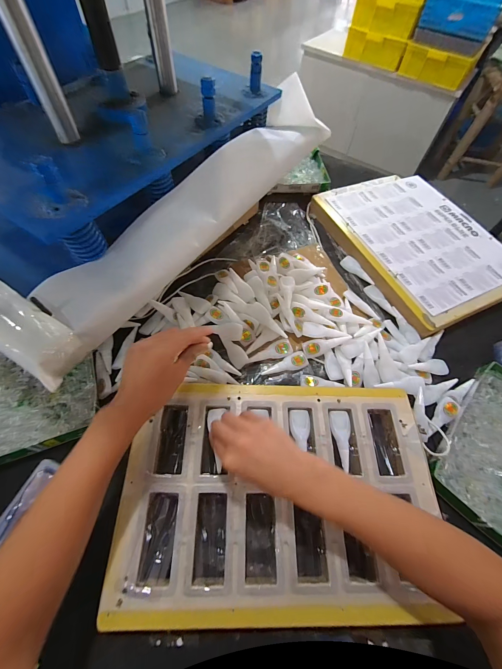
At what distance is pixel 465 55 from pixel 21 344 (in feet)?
7.979

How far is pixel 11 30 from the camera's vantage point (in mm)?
296

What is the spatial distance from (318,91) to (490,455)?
248.1 centimetres

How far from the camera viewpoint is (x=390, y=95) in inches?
72.62

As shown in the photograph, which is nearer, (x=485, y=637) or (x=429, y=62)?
(x=485, y=637)

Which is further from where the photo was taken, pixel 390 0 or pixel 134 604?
pixel 390 0

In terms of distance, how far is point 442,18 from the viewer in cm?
151.1

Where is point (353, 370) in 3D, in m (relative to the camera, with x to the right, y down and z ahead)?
(0.180, 0.063, 0.490)

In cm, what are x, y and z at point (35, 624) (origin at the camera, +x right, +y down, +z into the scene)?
(-17.6, 23.8, 23.0)

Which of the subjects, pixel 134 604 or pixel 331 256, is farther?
pixel 331 256

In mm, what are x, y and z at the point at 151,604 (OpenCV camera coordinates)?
(-110, 300, 311)

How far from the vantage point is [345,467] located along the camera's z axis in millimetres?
396

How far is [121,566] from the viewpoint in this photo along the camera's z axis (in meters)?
0.323

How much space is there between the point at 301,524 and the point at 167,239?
423 mm

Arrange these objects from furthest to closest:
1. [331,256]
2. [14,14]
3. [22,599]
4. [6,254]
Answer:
[331,256]
[6,254]
[14,14]
[22,599]

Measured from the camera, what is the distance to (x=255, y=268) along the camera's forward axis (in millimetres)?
565

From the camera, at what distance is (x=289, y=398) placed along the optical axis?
1.425 ft

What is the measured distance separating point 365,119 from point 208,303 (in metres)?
2.300

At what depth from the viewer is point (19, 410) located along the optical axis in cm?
42.9

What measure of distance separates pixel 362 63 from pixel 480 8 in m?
0.584

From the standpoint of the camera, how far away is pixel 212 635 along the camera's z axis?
0.328m

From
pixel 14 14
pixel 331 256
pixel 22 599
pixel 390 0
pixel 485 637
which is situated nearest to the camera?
pixel 22 599

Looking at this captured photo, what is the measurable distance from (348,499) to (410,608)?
0.525ft
